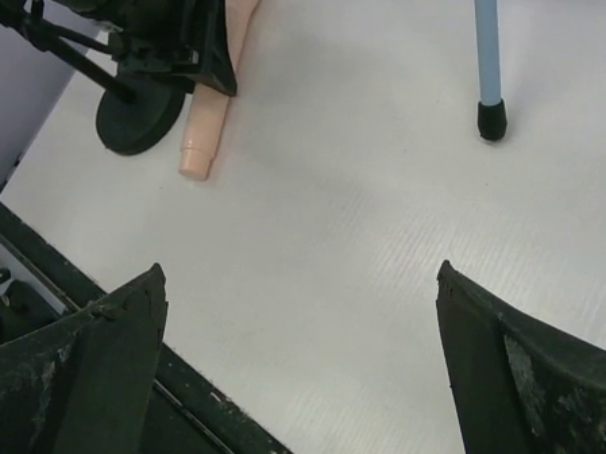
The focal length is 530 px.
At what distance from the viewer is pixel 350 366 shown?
364 mm

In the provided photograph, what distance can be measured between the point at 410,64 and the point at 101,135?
33.1 cm

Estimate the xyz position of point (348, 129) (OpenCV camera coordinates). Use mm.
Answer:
(37, -80, 428)

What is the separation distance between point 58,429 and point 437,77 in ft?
1.23

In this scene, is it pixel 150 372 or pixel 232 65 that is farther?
pixel 232 65

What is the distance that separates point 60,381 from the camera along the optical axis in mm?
90

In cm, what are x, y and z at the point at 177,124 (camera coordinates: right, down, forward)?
(-12.6, -10.2, 53.4)

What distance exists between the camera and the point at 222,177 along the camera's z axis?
18.89 inches

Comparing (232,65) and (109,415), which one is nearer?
(109,415)

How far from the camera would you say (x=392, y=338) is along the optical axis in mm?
356

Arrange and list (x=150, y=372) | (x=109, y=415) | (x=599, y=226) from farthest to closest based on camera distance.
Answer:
(x=599, y=226)
(x=150, y=372)
(x=109, y=415)

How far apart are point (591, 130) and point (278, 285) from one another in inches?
9.67

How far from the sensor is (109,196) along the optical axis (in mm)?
549

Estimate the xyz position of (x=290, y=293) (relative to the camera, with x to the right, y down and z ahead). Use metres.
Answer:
(-0.009, 0.051, 0.406)

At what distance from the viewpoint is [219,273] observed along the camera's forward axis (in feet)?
1.47

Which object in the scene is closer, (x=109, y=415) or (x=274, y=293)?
(x=109, y=415)

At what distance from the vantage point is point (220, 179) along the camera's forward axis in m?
0.48

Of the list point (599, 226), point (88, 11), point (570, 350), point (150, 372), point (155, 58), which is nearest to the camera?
point (570, 350)

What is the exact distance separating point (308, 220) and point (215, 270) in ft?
0.31

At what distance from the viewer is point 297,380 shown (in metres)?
0.38

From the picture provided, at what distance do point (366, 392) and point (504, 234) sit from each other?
138 mm

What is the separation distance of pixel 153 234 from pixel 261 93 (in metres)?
0.17

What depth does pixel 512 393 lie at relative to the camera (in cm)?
9.1
